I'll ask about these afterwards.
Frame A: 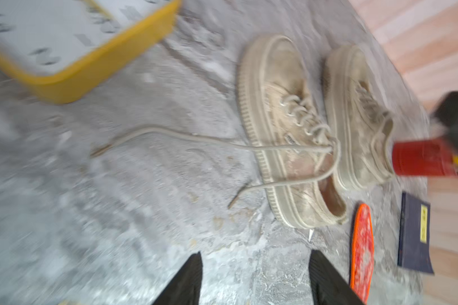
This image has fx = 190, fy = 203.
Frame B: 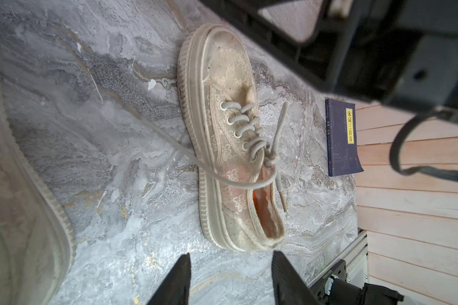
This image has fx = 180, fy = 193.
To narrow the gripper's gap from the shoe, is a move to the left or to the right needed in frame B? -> left
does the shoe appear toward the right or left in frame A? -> right
